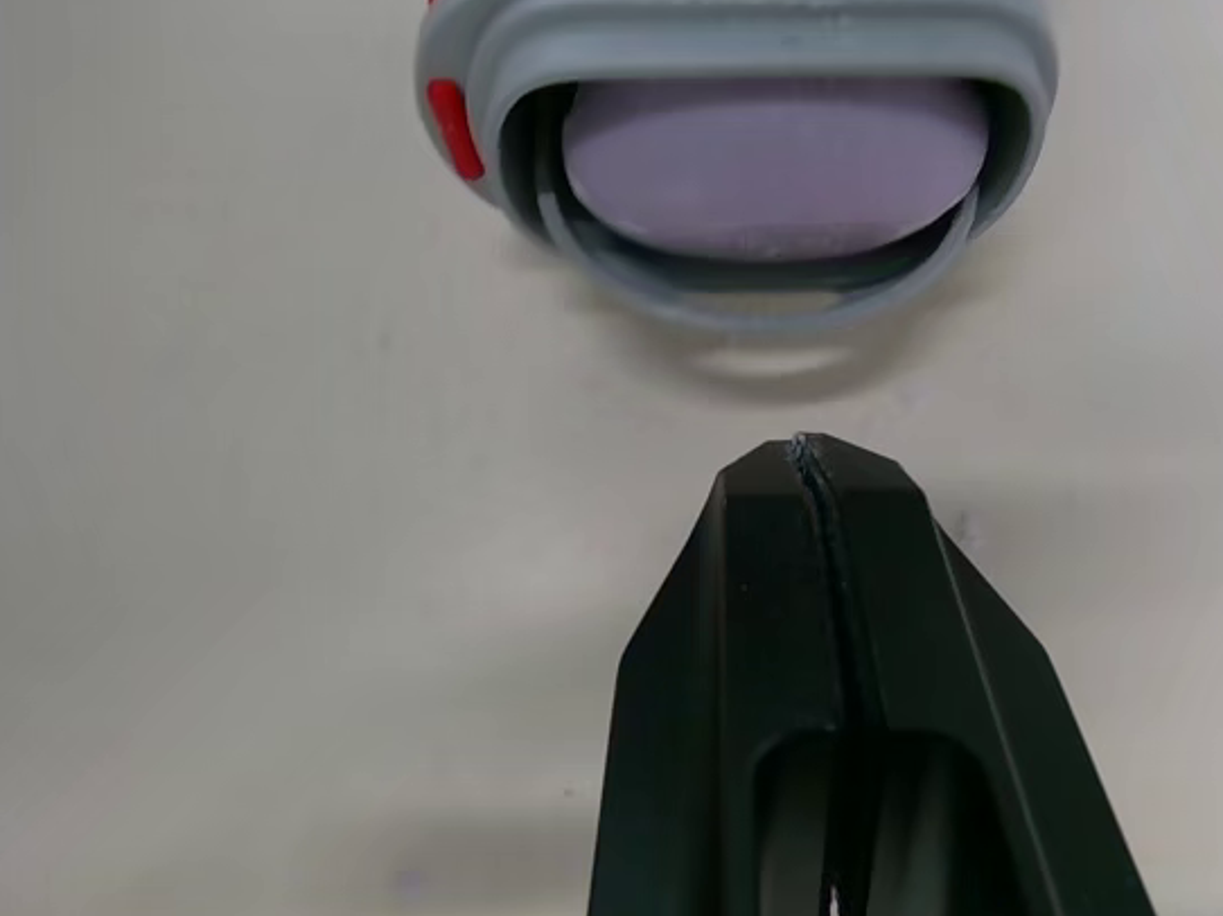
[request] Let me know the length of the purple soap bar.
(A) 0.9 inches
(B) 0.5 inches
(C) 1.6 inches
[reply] C
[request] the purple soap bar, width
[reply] 0.7 inches
